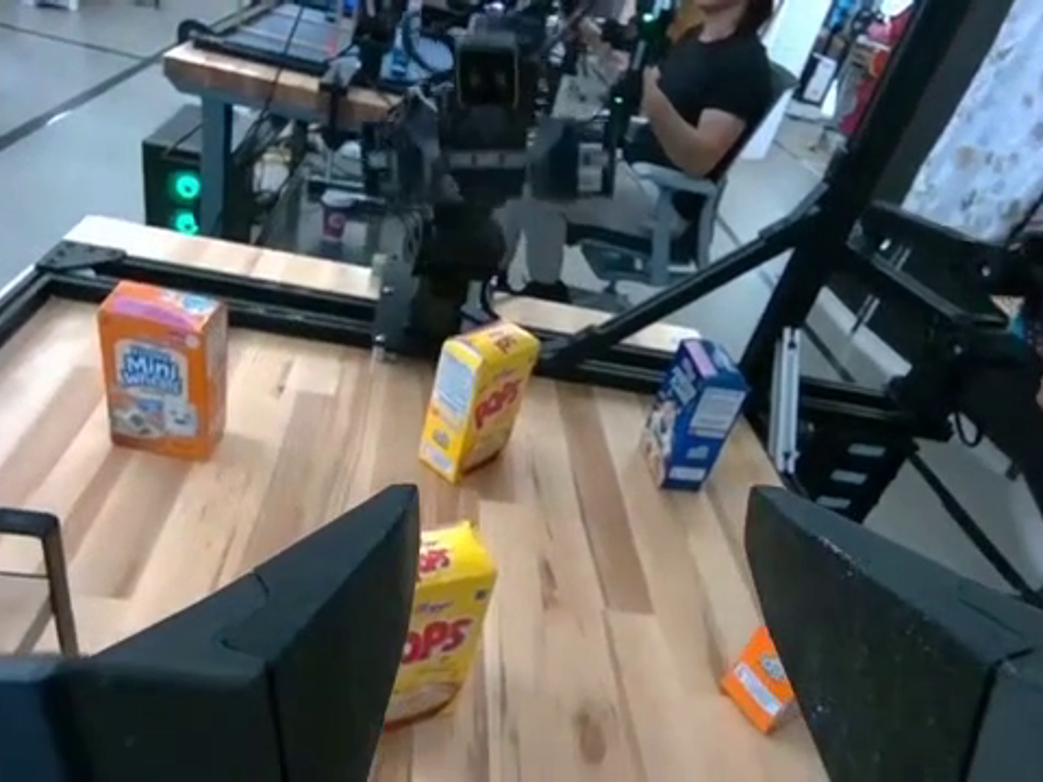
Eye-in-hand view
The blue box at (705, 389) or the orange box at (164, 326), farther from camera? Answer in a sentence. Depth comparison of the blue box at (705, 389) and the orange box at (164, 326): the farther is the blue box.
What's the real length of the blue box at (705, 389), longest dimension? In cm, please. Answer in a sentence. The actual length of the blue box at (705, 389) is close to 13.6cm.
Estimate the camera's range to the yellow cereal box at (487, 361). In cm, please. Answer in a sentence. The camera is separated from the yellow cereal box at (487, 361) by 53.3cm.
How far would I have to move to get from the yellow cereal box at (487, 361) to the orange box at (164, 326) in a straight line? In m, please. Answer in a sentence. The real-world distance between the yellow cereal box at (487, 361) and the orange box at (164, 326) is approximately 0.225m.
